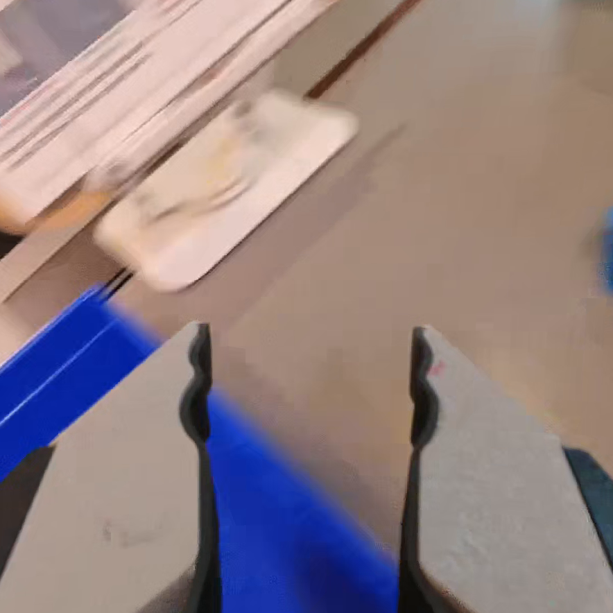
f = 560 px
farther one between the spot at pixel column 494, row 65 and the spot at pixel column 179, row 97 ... the spot at pixel column 494, row 65
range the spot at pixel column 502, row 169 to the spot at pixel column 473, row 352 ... 16.1 cm
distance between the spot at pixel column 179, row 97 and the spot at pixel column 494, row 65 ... 28.3 cm
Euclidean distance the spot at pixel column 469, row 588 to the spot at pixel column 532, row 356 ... 28.4 cm
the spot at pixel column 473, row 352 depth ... 34.1 cm
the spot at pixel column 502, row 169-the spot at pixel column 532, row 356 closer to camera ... the spot at pixel column 532, row 356
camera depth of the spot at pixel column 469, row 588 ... 6.5 cm
